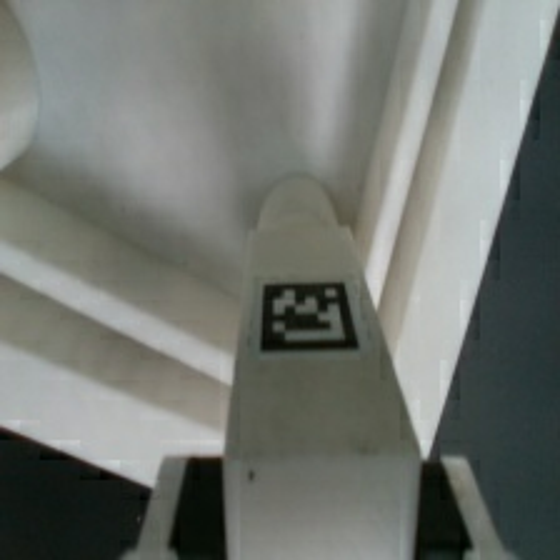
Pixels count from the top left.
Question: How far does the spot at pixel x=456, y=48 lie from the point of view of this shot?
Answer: 11.4 centimetres.

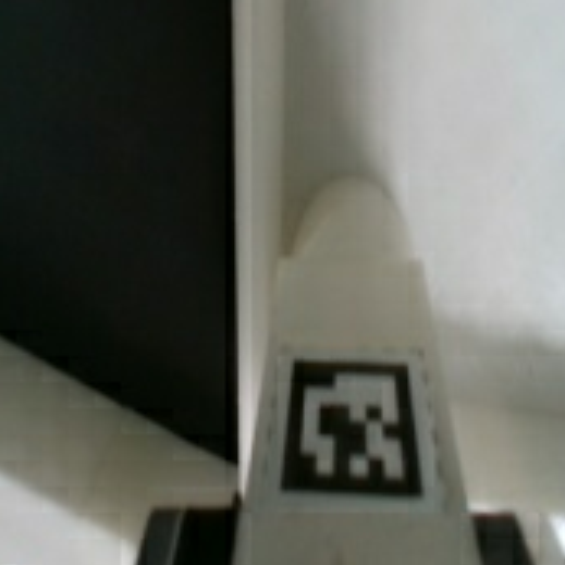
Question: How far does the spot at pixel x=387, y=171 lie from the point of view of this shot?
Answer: 13.2 centimetres.

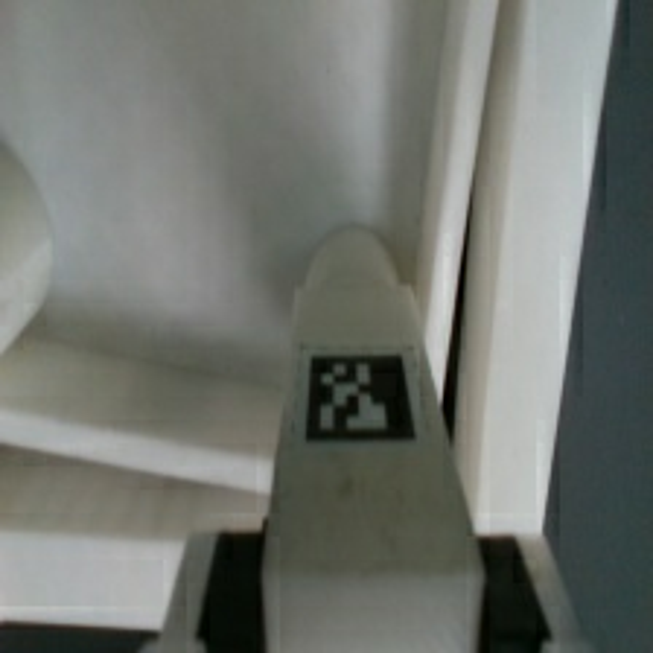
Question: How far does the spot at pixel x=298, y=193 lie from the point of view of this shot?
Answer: 14.3 centimetres.

